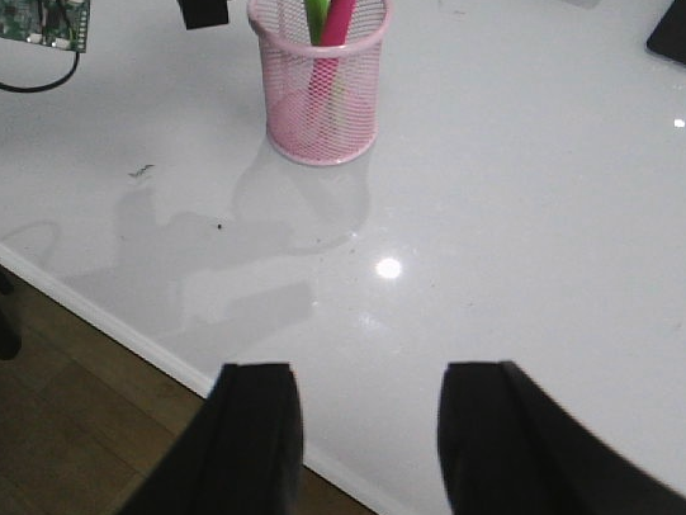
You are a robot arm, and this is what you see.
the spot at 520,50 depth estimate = 53 centimetres
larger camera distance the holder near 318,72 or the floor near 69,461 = the floor
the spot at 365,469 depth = 32 centimetres
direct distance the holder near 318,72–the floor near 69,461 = 91 centimetres
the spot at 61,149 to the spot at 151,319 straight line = 16 centimetres
